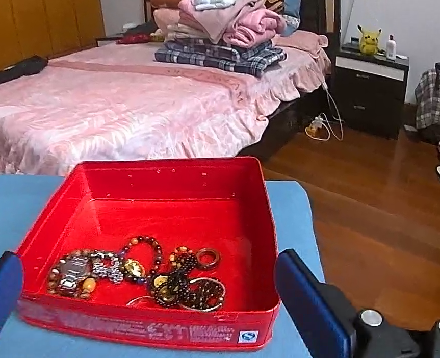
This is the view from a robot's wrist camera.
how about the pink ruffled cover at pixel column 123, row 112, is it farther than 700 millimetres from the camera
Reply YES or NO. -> YES
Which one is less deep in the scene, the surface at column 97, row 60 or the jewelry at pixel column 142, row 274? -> The jewelry at pixel column 142, row 274 is closest.
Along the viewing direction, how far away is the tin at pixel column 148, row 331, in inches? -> The depth is 9.0 inches.
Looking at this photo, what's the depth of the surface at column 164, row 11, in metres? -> The depth is 1.671 metres.
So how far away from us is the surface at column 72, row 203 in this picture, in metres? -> Approximately 0.371 metres.
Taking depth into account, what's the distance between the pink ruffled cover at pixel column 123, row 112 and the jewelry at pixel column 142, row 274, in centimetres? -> 67.7 centimetres or so.
